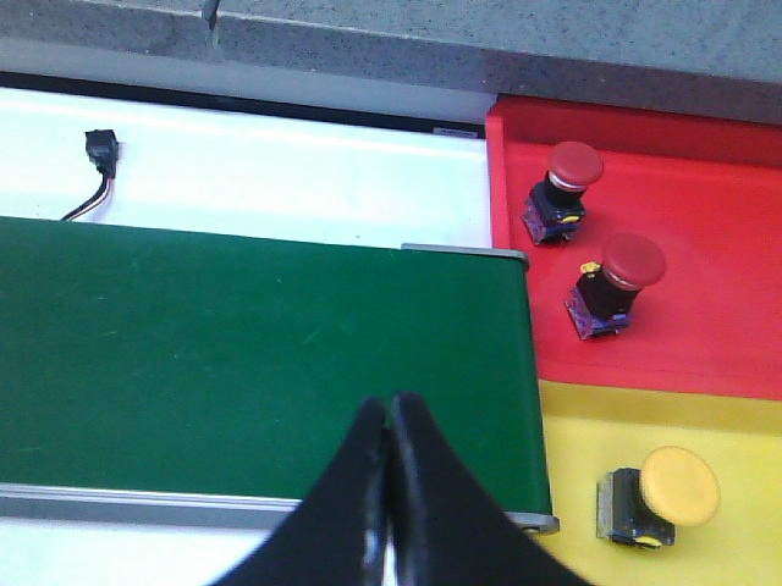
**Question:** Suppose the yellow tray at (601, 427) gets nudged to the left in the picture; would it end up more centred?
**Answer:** Yes.

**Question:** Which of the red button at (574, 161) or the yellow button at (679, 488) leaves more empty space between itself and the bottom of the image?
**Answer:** The red button.

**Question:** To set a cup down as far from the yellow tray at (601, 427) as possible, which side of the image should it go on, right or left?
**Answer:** Left.

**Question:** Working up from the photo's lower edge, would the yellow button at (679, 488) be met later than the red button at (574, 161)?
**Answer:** No.

